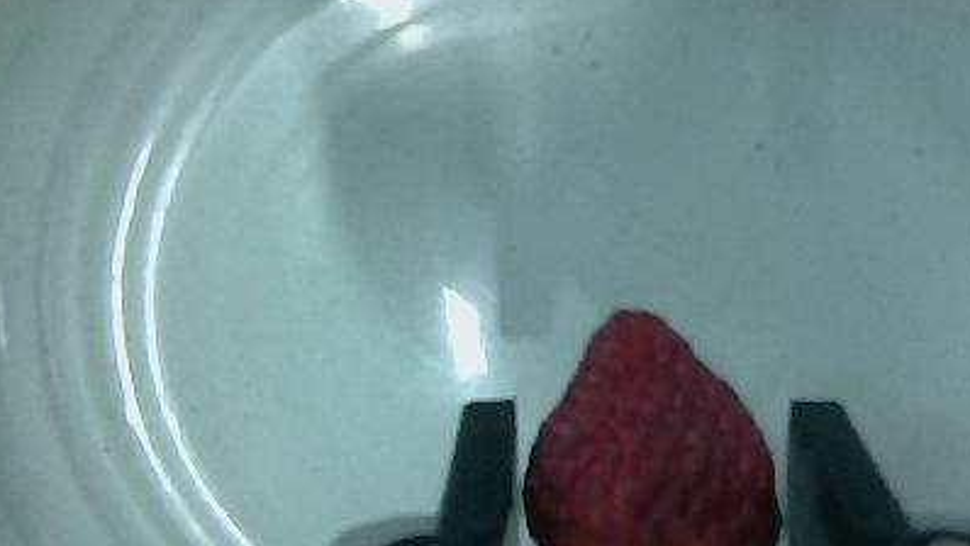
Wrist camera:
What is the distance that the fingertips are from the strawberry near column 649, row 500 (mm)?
27 mm
